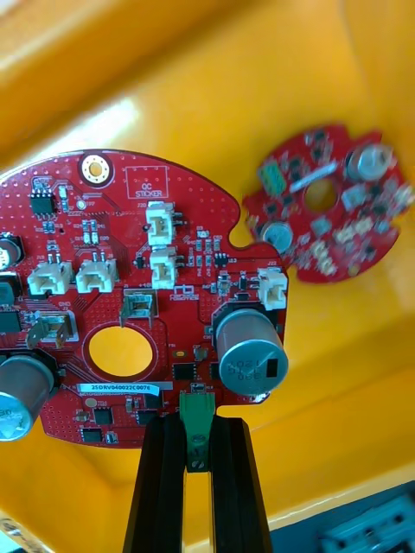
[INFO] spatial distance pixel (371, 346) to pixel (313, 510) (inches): 4.7
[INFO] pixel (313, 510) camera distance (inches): 8.8
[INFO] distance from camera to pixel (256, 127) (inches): 7.4
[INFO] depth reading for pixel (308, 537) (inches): 12.9
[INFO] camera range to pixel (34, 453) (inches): 9.8
